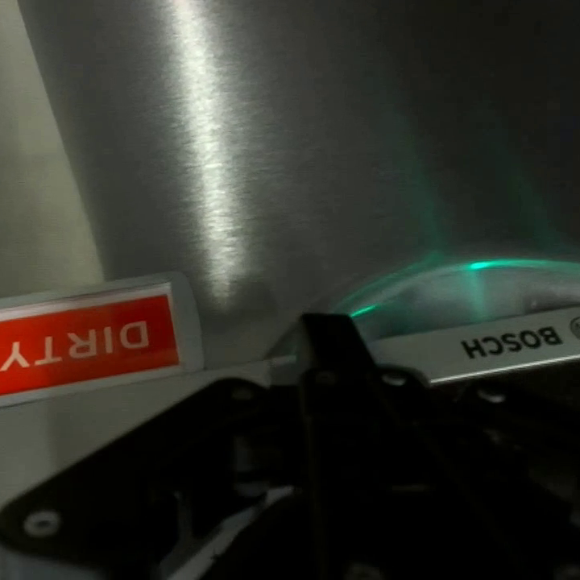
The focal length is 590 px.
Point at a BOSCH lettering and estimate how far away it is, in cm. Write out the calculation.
Position in the image: (482, 347)
Edge pixels: (464, 350), (558, 335)
Span in the image = √((558 − 464)² + (350 − 335)²) = 95 px
Physical span ≈ 3.4 cm
Distance from the camera = focal length × physical span / span in the image = 590 × 3.4 / 95 = 21.1 cm
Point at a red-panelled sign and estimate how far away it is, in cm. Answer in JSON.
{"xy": [38, 351], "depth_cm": 21.9}
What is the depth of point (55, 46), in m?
0.401
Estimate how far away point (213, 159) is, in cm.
30.6
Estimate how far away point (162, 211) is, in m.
0.279
